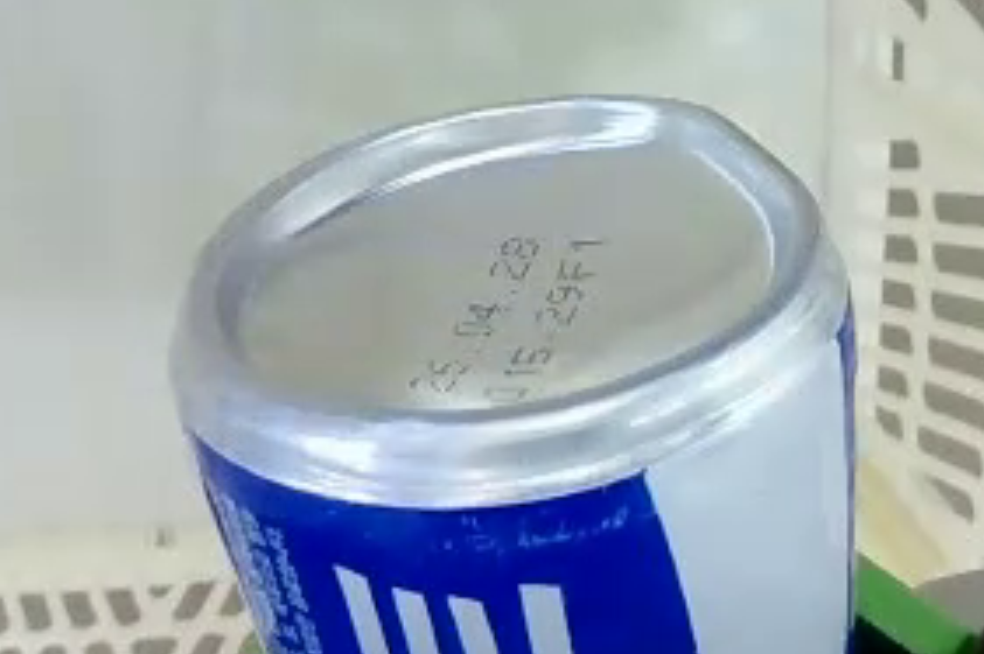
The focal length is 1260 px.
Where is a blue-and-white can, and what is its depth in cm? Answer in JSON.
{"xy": [513, 365], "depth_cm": 8.6}
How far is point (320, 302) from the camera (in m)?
0.096
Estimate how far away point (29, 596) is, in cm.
28.9
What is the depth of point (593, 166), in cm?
10.9
